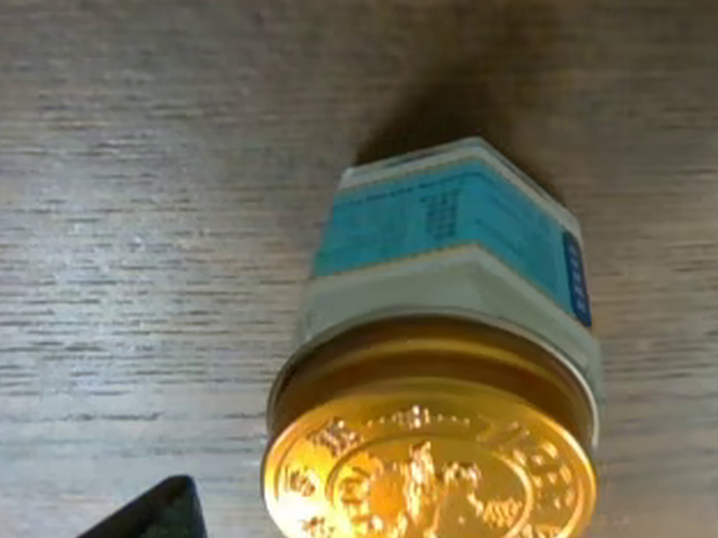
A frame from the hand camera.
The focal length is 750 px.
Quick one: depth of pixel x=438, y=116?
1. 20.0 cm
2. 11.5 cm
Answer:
2.
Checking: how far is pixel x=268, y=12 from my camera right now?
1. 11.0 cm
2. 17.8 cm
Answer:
1.
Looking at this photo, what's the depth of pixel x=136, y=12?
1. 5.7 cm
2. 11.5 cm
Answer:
2.
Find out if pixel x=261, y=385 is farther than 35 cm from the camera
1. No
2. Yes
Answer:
1.
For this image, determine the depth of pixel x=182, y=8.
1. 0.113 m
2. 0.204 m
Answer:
1.
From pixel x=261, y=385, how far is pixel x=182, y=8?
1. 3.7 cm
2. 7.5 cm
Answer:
2.
